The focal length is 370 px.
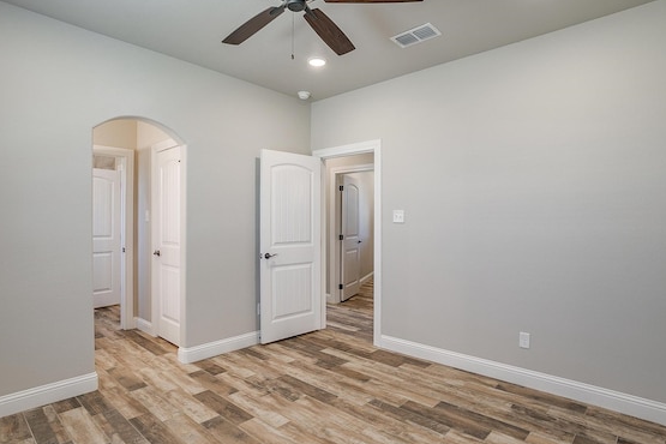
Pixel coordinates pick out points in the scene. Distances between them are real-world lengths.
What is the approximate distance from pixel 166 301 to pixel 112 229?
2280mm

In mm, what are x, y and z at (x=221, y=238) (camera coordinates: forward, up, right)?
(3675, -164, -1118)

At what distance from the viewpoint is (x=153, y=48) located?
10.4ft

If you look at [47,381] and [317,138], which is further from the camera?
[317,138]

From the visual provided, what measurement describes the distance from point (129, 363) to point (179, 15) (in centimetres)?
300

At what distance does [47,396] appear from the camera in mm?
2620

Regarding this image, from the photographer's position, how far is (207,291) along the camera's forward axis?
355cm

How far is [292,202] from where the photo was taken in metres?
4.13

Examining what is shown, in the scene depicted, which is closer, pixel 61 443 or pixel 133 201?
pixel 61 443

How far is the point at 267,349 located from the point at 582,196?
10.3 ft

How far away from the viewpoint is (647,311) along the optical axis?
97.0 inches

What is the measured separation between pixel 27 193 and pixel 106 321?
9.31 feet

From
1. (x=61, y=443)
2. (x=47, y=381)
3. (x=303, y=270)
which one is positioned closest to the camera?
(x=61, y=443)

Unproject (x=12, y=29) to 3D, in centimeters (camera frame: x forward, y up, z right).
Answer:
(254, 132, -219)

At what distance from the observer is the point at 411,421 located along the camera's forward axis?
241 centimetres

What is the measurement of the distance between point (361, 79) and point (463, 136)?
1.23 m

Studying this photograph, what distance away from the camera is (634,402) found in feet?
8.13

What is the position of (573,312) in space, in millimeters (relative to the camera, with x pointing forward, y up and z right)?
(2746, -686, 1815)

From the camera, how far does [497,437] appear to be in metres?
2.23

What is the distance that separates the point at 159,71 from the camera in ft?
10.7

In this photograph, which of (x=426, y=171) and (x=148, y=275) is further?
(x=148, y=275)

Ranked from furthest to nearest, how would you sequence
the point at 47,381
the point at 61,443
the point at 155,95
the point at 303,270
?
the point at 303,270
the point at 155,95
the point at 47,381
the point at 61,443

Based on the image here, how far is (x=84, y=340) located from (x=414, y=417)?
252cm
